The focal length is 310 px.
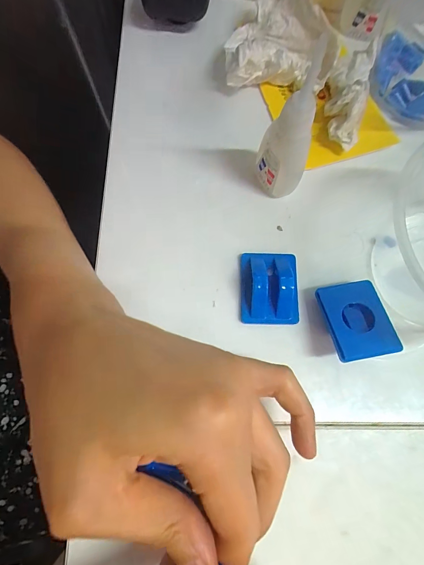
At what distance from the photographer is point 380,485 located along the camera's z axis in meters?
0.165

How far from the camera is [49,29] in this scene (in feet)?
0.949

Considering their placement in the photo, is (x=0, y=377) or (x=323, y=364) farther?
(x=0, y=377)

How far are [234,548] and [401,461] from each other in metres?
0.116

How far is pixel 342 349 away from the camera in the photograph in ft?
0.540

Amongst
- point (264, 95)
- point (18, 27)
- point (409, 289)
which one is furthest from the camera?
point (18, 27)

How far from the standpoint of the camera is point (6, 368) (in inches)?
13.09

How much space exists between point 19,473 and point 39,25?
1.465 ft

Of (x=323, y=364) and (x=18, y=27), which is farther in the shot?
(x=18, y=27)

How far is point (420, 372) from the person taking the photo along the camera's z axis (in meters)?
0.184

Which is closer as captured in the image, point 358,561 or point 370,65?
point 358,561

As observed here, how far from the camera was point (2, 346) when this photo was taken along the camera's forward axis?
1.098ft

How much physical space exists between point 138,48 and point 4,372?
1.095ft

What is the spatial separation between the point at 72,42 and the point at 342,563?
452 millimetres

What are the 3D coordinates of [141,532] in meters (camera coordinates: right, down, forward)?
(-0.022, 0.079, 0.098)

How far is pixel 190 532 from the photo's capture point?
0.103 metres

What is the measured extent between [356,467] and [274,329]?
0.085 metres

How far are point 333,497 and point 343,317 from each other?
9.5 cm

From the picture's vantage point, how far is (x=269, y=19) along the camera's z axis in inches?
8.59

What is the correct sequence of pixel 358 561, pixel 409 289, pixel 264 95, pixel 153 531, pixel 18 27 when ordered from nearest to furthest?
1. pixel 153 531
2. pixel 358 561
3. pixel 409 289
4. pixel 264 95
5. pixel 18 27

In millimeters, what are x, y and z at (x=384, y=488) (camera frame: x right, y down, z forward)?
(92, 110, 165)

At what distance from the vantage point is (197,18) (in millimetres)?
231

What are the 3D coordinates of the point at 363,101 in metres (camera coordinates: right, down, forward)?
(0.098, -0.116, 0.199)
